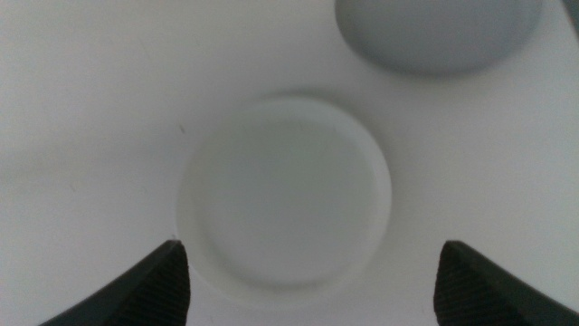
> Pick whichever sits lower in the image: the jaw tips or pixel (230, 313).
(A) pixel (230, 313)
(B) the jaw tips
(A)
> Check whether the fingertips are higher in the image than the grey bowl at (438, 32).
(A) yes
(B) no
(B)
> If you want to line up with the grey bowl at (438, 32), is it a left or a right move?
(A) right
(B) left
(A)
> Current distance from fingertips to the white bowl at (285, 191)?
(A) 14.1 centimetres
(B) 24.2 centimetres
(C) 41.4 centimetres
(B)
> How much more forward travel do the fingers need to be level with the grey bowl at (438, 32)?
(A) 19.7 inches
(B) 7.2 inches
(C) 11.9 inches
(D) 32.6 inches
(C)
